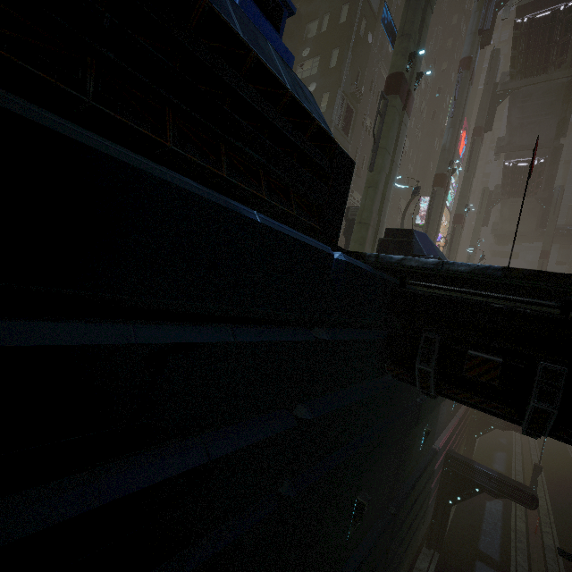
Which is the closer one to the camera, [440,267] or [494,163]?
[440,267]

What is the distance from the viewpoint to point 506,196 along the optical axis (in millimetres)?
36031

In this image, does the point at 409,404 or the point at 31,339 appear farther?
the point at 409,404

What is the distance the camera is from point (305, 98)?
3.35 metres

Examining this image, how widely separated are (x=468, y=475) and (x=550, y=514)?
12.8 meters

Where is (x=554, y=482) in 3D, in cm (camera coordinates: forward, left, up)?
(2436, -2287, -1671)

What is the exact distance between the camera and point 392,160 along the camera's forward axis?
14211mm

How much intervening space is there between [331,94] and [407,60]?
20.2 ft

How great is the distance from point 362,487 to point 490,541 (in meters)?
17.2

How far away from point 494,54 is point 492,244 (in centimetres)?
3712

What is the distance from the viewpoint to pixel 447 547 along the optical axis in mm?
14781

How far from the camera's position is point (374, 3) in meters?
20.3

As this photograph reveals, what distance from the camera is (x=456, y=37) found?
34656mm

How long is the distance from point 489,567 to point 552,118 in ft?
125

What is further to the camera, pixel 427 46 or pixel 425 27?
pixel 427 46

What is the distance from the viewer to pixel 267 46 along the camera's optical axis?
122 inches

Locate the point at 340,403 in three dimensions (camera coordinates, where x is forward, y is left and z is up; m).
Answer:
(3.95, -0.75, -1.62)

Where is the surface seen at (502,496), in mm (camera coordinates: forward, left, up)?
(13086, -9917, -9630)

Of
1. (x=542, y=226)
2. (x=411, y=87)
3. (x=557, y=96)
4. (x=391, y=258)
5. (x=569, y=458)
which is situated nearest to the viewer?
(x=391, y=258)

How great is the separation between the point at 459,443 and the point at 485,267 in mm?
23104

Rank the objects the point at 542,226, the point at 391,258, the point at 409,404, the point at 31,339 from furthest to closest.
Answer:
the point at 542,226
the point at 409,404
the point at 391,258
the point at 31,339

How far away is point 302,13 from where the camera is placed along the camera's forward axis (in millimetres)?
21297

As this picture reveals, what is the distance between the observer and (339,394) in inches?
163
